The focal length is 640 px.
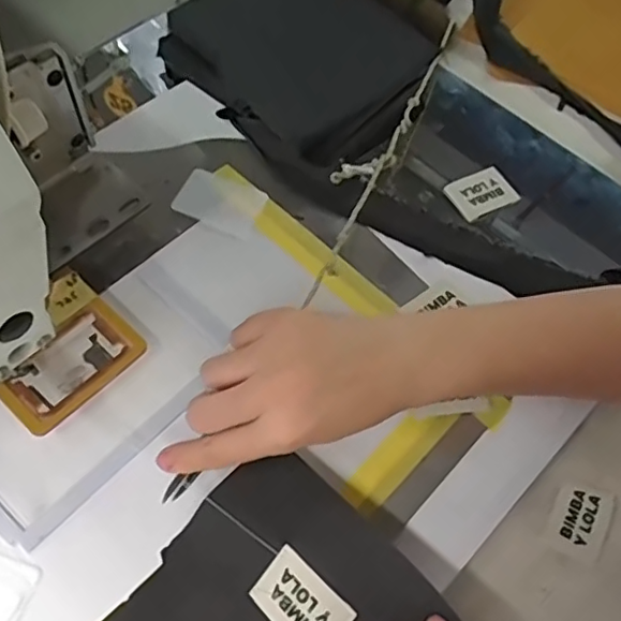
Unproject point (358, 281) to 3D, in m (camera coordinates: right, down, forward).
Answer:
(0.033, -0.020, 0.441)

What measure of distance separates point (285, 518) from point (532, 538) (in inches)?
6.31

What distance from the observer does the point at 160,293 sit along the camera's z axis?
0.427 metres

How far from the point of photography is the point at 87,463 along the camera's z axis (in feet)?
1.207

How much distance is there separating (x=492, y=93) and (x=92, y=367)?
391mm

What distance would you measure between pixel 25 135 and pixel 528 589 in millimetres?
364

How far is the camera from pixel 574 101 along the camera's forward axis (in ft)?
1.838

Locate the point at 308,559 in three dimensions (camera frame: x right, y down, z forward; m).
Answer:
(-0.001, 0.127, 0.323)

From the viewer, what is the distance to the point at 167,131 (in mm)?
483

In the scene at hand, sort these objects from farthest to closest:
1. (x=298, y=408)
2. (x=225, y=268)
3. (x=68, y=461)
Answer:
(x=225, y=268), (x=68, y=461), (x=298, y=408)

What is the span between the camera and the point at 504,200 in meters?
0.481

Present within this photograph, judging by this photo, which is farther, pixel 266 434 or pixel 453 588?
pixel 453 588

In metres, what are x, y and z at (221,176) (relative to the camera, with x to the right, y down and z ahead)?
(-0.065, -0.098, 0.471)

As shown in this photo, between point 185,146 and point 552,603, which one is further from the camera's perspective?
point 185,146

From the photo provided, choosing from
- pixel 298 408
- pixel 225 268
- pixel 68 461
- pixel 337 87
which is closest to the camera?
pixel 298 408

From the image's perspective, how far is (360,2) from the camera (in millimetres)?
542

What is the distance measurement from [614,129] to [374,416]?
386 mm

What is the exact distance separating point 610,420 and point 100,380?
12.86 inches

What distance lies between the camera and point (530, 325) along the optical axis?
373mm

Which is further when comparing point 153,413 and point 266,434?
point 153,413

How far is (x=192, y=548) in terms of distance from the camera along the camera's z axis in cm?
34.1

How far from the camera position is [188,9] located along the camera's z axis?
0.526m

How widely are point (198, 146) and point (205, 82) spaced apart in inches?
2.24
